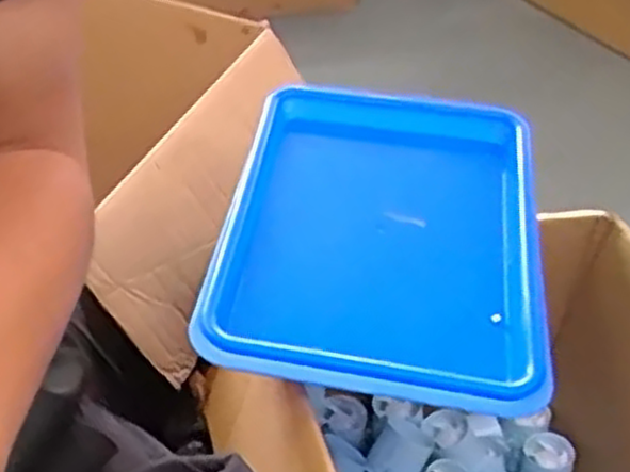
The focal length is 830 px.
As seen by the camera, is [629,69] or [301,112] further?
[629,69]

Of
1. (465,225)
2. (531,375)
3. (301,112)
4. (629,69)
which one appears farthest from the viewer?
(629,69)

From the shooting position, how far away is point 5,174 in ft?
0.920

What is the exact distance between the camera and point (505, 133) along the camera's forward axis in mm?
797

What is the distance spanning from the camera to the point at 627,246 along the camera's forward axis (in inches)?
30.89

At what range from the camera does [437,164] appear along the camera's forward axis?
0.805 metres

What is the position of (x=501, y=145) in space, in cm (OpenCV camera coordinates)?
(17.6, -8.6, 80.1)

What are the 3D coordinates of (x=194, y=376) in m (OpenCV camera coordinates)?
(-0.117, 0.136, 0.802)

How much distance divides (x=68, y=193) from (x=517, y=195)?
0.513 metres

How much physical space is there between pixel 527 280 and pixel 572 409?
0.291m

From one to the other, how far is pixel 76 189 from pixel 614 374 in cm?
67.4

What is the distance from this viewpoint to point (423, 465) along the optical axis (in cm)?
82.2

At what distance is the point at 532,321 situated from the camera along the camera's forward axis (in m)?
0.654

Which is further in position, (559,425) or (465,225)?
(559,425)

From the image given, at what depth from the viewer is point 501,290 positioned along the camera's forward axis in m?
0.684

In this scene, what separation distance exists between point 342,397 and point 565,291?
0.253 meters

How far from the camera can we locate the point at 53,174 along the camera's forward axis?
0.295 metres

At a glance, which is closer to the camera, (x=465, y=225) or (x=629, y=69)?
(x=465, y=225)

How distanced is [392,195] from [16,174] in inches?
21.62

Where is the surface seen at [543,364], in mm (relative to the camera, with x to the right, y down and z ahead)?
(165, 94, 617)

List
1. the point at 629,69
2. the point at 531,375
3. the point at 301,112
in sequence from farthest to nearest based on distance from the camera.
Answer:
the point at 629,69 > the point at 301,112 > the point at 531,375

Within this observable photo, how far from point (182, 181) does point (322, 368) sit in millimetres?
427

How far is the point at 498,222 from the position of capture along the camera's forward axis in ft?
2.410
